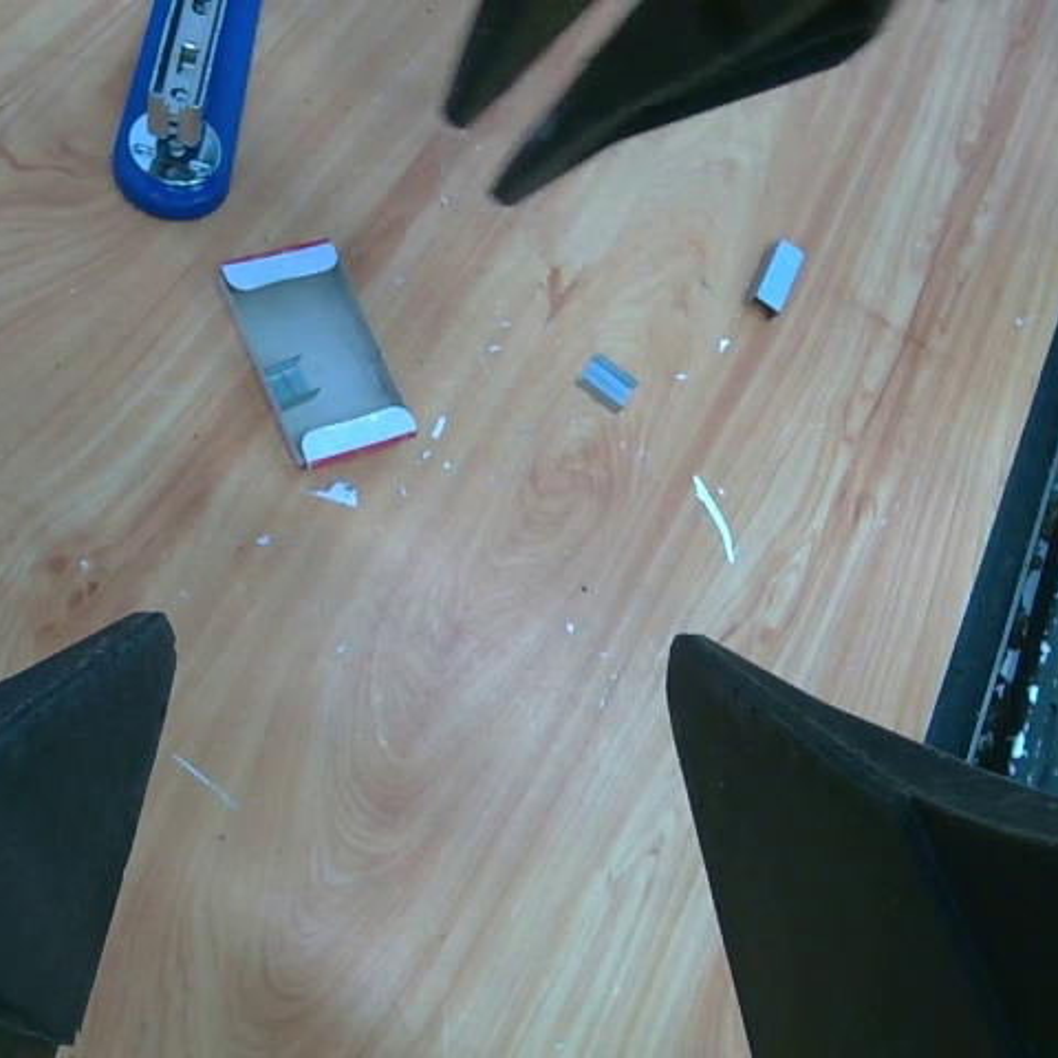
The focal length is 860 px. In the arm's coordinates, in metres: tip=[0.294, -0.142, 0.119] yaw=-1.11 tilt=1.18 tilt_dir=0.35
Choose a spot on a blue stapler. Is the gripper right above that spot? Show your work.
Blue stapler: pixel (177, 137)
Going straight down, the gripper lands at: (320, 704)
Offset right in the image: about -0.058 m
Offset up in the image: about 0.168 m
Image right, in the arm's axes = (cos(yaw), sin(yaw)) = (cos(-1.11), sin(-1.11)) = (0.445, -0.896)
Image up, in the arm's axes = (-sin(yaw), cos(yaw)) = (0.896, 0.445)
Move = offset right * image right + offset up * image up = -0.058 * (0.445, -0.896) + 0.168 * (0.896, 0.445) = (0.125, 0.127) m
Target = tip + move = (0.294, -0.142) + (0.125, 0.127) = (0.419, -0.015) m
Length of the move = sqrt(0.125^2 + 0.127^2) = 0.178 m
Lined up (within 0.02 m)? 0.178 >= 0.02, so no
